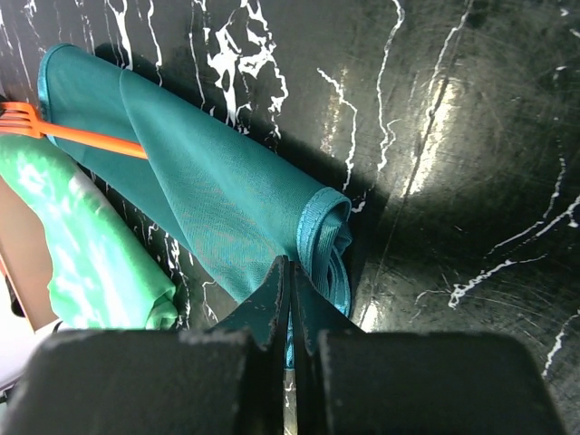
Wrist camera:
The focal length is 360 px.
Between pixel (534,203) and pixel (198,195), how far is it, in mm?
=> About 138 mm, straight-line.
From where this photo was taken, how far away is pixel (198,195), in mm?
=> It's 175 mm away.
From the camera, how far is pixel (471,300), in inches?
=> Approximately 4 in.
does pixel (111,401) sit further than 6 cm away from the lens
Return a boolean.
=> false
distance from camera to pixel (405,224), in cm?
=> 12 cm.
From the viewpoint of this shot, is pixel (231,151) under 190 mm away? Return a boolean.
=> true
